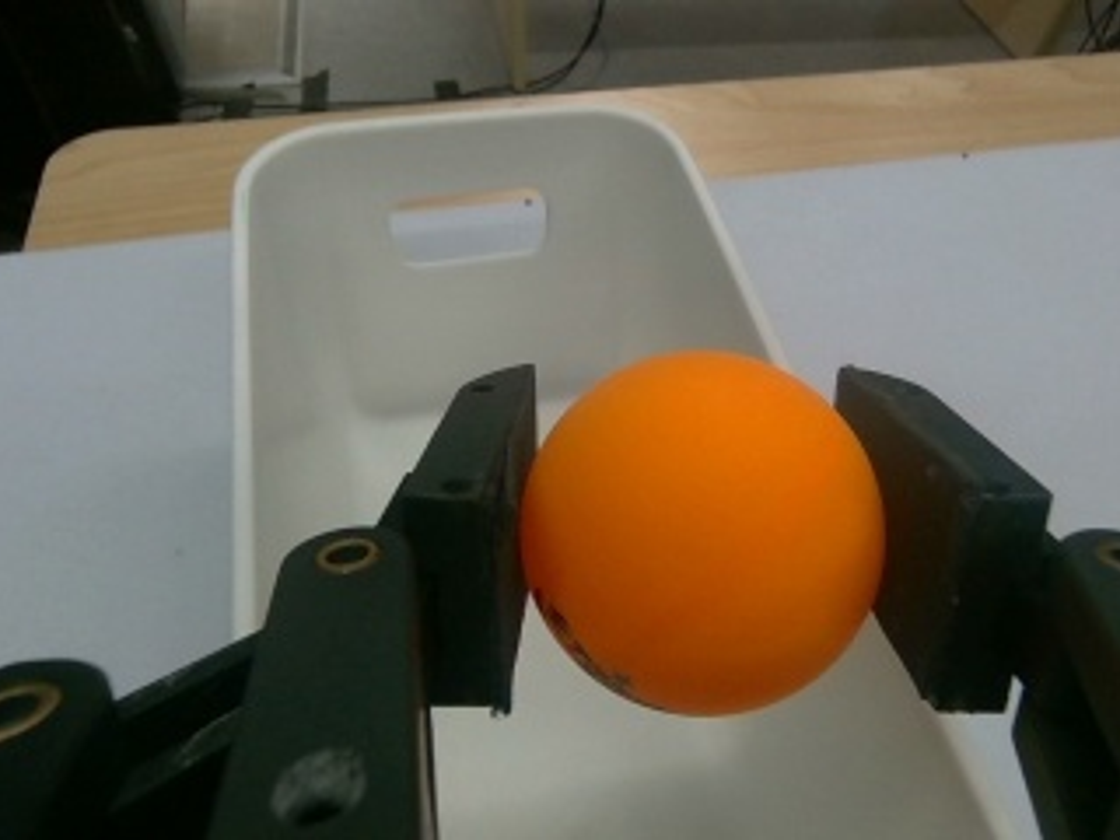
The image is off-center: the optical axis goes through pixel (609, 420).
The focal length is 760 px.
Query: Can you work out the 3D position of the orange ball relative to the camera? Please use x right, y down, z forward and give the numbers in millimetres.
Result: (10, 11, 79)
